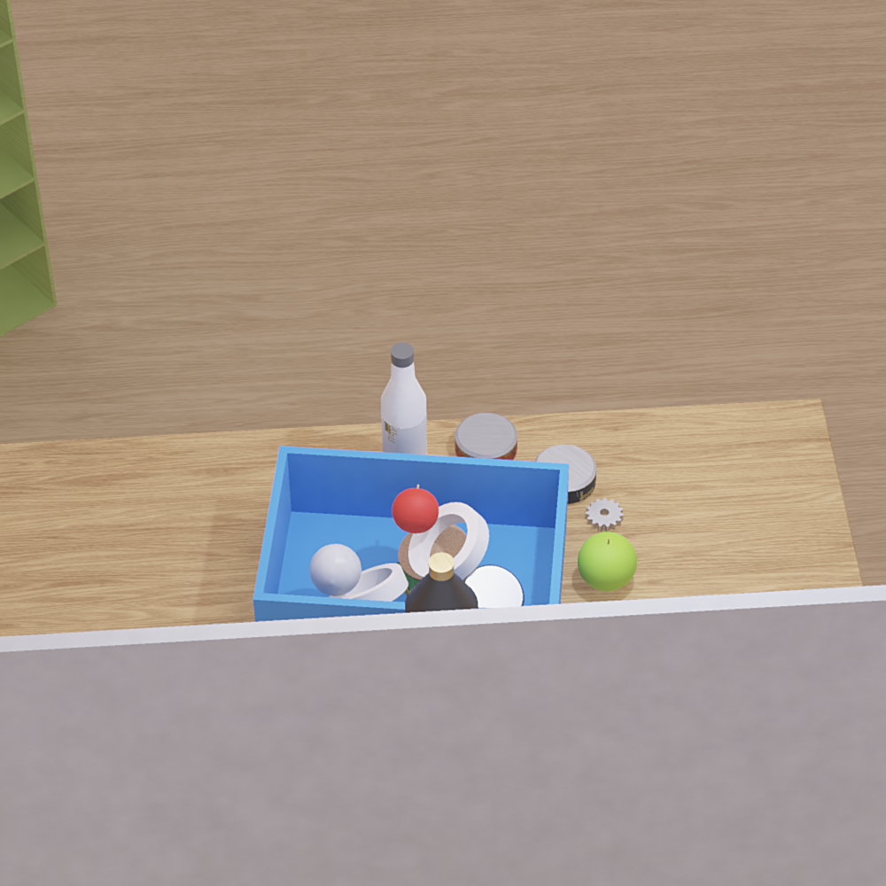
- the spot at pixel column 398, row 368 distance from viewpoint: 12 feet
- closer to viewer the ball at column 335, row 570 vs the spot at pixel column 348, row 185: the ball at column 335, row 570
- deeper of the spot at pixel column 204, row 79 and the can at column 486, row 438: the spot at pixel column 204, row 79
- distance camera to the bottle at column 403, row 406: 12 feet
